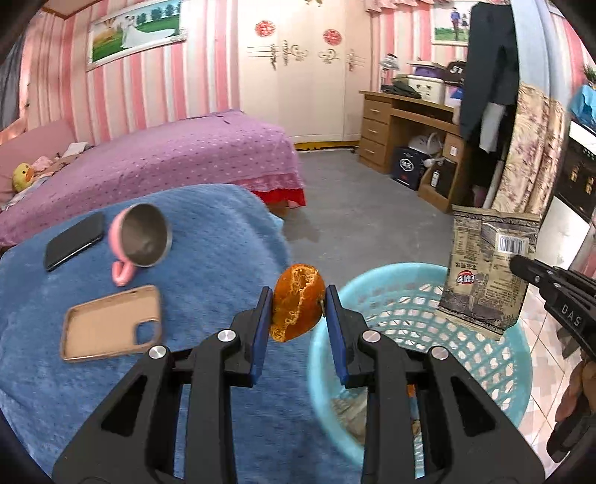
Estimate the real-world distance between the orange peel seen at 297,302 and the tan phone case seen at 112,324. Use a full sentence.
Going straight from the orange peel seen at 297,302 to the tan phone case seen at 112,324 covers 21.4 cm.
Tell which is farther away: the tan phone case seen at 112,324 or the orange peel seen at 297,302. Use a full sentence.
Checking the tan phone case seen at 112,324 against the orange peel seen at 297,302, the farther from the camera turns out to be the tan phone case.
Distance of the point at 481,273 from the lens? Use a full sentence.
Measured from the camera, the point at 481,273 is 16.7 cm away.
I want the one farther from the camera, the point at 326,88 or the blue blanket seen at 216,231. Use a full sentence.
Between the point at 326,88 and the blue blanket seen at 216,231, the one lying at greater depth is the point at 326,88.
How far into the scene is the point at 417,239, counting from the camera? Use a full sentence.
The distance between the camera and the point at 417,239 comes out to 113.0 cm.
Does the camera see the point at 206,255 at a greater distance than the point at 234,162?
no
Is the point at 226,353 farther from the camera than the light blue basket seen at 376,298, or is it the other way around? Use a full sentence.
Between the point at 226,353 and the light blue basket seen at 376,298, the one lying at greater depth is the light blue basket seen at 376,298.
